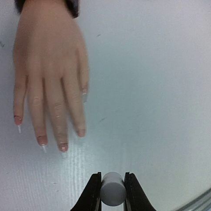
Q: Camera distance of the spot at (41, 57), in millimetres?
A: 130
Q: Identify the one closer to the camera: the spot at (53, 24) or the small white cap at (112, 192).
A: small white cap at (112, 192)
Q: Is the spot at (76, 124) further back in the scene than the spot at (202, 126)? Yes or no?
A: No.
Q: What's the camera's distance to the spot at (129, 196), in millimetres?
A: 66
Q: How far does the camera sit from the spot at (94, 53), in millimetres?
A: 193
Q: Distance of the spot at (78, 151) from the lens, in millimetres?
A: 179
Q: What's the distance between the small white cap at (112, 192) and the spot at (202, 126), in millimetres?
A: 304
